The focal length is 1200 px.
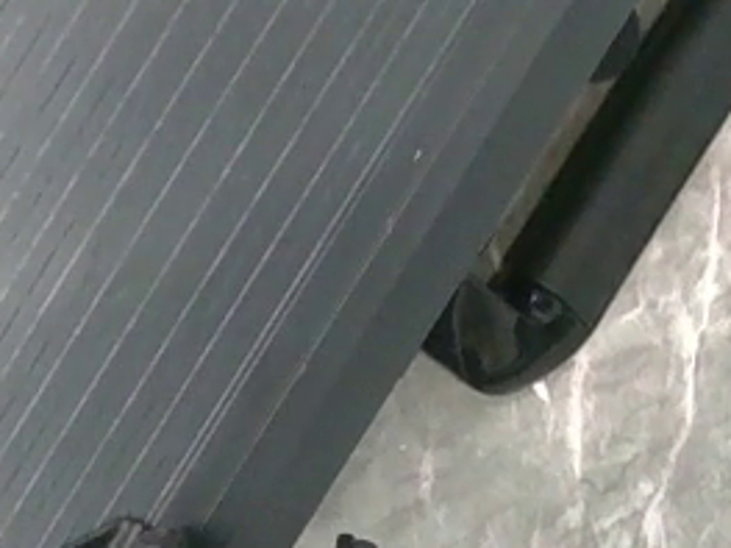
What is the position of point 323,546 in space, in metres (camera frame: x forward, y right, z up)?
(0.262, -0.009, -0.061)

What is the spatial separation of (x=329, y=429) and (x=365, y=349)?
12mm

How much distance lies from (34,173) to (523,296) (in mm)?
130

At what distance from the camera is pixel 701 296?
0.930 feet

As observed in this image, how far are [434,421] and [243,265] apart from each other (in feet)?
0.410

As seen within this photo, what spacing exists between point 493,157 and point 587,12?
0.074ft

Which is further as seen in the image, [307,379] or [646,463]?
[646,463]

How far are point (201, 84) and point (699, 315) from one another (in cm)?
16.9

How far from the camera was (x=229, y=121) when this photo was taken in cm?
15.0

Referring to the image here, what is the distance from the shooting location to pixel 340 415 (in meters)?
0.158

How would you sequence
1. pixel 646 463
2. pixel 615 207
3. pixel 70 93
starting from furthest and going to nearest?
pixel 646 463 → pixel 615 207 → pixel 70 93

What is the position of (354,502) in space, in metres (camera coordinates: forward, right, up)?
(0.264, -0.003, -0.051)

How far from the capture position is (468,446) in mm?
270

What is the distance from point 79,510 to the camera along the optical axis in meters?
0.147

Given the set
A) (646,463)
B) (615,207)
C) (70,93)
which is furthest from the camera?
(646,463)

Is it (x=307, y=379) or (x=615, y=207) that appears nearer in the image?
(x=307, y=379)

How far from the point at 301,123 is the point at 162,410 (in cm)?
4.0

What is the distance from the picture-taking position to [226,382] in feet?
0.496

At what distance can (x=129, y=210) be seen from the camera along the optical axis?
0.485ft

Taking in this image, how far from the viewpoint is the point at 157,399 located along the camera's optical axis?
14.9 cm

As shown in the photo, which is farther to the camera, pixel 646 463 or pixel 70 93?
pixel 646 463

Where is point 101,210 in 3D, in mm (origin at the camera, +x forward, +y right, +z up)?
(147, -32, 8)

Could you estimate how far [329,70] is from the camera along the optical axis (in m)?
0.154
